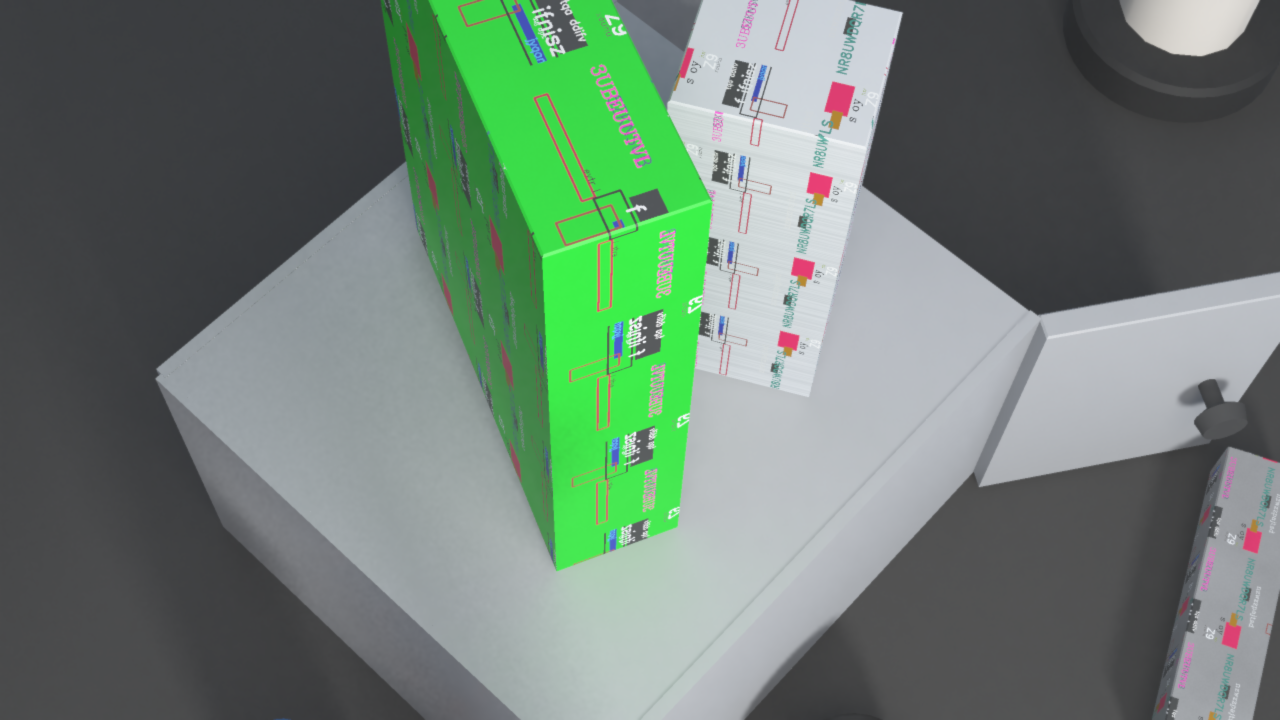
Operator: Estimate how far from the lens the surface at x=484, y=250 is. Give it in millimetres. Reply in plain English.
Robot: 707 millimeters, roughly.
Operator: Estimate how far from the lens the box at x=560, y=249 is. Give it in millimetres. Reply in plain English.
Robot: 587 millimeters, roughly.
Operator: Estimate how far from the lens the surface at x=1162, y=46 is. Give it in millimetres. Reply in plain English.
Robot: 1158 millimeters, roughly.
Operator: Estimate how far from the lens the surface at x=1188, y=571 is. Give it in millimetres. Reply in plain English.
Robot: 1025 millimeters, roughly.
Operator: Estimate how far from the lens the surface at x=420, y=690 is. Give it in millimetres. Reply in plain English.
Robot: 930 millimeters, roughly.
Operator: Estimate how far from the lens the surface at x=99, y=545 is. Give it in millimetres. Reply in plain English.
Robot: 1023 millimeters, roughly.
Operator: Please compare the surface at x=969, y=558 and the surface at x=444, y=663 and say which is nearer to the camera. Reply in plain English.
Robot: Closer: the surface at x=444, y=663
